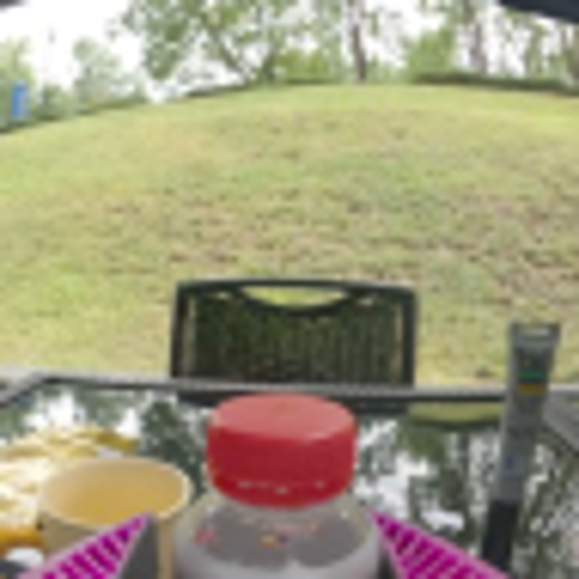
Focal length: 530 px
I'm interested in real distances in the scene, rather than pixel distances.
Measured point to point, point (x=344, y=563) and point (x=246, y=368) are 35.2 inches apart.
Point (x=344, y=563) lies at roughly 5.0 inches from the camera.
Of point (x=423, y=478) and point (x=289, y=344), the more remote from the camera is point (x=289, y=344).
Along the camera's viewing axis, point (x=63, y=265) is 140.1 inches out.
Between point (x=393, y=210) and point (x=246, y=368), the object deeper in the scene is point (x=393, y=210).
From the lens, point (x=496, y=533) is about 15.0 inches away.
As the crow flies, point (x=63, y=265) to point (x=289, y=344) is 118.4 inches.
